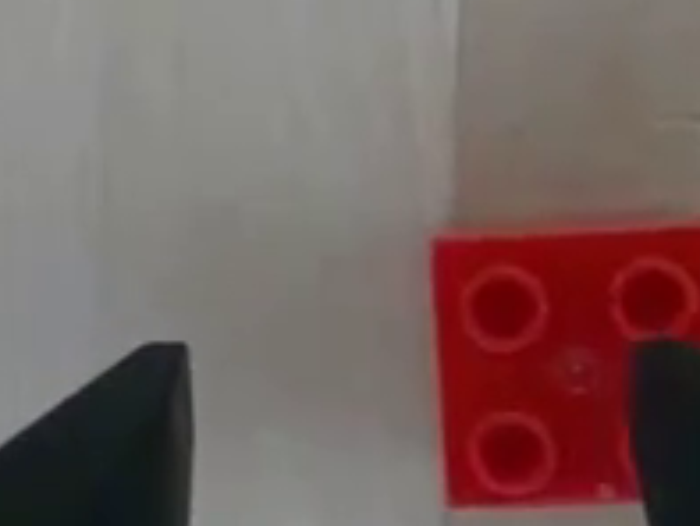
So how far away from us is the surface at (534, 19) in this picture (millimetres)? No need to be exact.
The depth is 144 mm.

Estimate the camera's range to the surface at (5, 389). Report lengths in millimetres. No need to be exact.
157 mm or so.

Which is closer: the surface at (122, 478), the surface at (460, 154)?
The surface at (122, 478) sits closer.

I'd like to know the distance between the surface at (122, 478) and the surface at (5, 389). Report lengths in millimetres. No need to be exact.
Roughly 85 mm.

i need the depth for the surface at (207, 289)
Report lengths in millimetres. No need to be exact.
About 152 mm from the camera.

